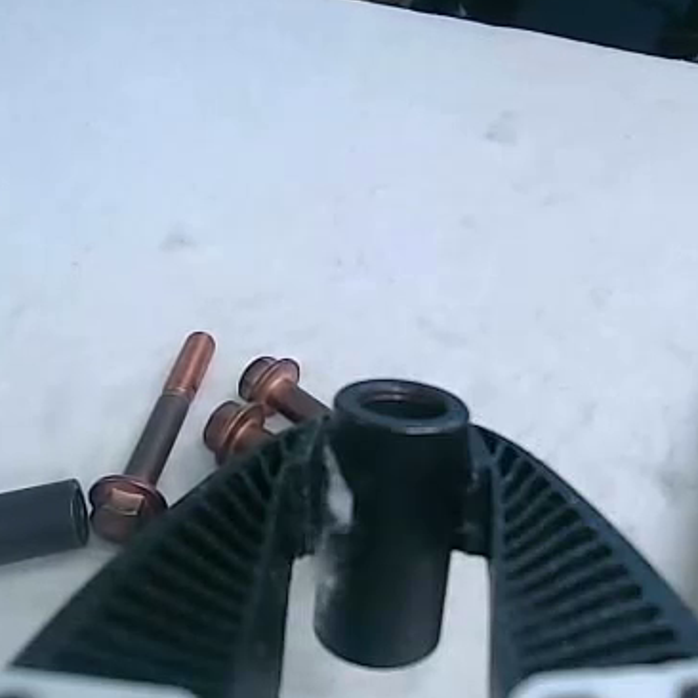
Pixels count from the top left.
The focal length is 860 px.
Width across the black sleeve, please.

I'd estimate 2.0 cm.

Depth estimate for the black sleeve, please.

Depth: 12.5 cm.

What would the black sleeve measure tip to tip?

It measures roughly 4.4 cm.

